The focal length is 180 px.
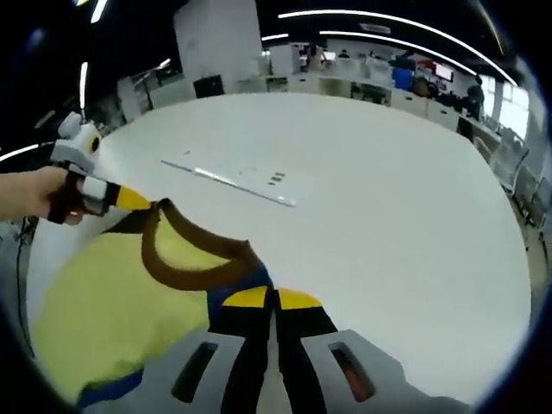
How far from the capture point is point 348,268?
0.127 meters

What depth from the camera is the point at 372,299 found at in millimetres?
106

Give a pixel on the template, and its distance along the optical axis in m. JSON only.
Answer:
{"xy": [233, 181], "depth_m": 0.224}

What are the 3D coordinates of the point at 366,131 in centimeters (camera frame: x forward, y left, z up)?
(31.5, -18.9, 15.5)

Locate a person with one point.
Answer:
(476,90)

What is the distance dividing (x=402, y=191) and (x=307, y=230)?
0.443 ft

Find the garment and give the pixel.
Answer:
[108, 302]

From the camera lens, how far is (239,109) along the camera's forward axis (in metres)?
0.519

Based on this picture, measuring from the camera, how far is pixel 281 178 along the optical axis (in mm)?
218

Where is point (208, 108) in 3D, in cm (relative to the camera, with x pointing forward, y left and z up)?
(64.2, 26.7, 41.1)

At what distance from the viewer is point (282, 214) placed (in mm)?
176

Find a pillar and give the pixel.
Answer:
[220, 39]

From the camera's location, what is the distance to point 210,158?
0.281m

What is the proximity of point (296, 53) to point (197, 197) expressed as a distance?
238.8 centimetres

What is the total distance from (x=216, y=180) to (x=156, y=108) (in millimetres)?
1975

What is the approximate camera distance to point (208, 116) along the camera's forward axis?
20.33 inches

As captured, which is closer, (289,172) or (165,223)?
(165,223)

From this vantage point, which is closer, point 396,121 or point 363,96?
point 396,121

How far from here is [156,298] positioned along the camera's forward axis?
0.373ft

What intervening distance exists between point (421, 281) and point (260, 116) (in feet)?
1.507

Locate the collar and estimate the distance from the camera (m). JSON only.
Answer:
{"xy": [185, 267], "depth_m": 0.136}

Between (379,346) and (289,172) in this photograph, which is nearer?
(379,346)
